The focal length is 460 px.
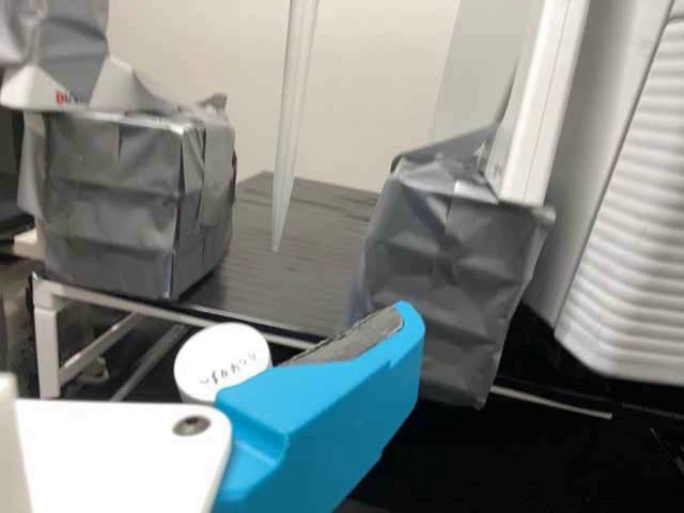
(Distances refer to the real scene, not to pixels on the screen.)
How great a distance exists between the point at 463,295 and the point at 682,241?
0.326ft

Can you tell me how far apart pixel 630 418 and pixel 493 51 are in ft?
0.91

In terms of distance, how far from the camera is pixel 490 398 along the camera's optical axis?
31.4 cm

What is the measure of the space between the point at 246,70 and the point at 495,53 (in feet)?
1.76

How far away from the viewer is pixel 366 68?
2.442 feet

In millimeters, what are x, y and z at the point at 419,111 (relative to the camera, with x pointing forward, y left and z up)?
(744, -124, 232)

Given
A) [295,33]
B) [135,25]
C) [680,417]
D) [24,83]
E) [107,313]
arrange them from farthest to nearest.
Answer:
[135,25], [107,313], [680,417], [24,83], [295,33]

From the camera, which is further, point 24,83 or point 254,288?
point 254,288

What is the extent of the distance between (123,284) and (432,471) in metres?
0.28

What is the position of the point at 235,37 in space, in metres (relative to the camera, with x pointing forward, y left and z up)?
(0.778, 0.175, 0.363)

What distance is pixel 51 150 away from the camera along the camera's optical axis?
29.0cm

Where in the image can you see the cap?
[221,360]

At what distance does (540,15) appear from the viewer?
0.723 feet

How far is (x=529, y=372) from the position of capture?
0.30 metres

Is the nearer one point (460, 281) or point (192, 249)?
point (460, 281)

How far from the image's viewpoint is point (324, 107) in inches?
30.60

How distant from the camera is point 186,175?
0.956 feet

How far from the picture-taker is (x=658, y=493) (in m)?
0.42
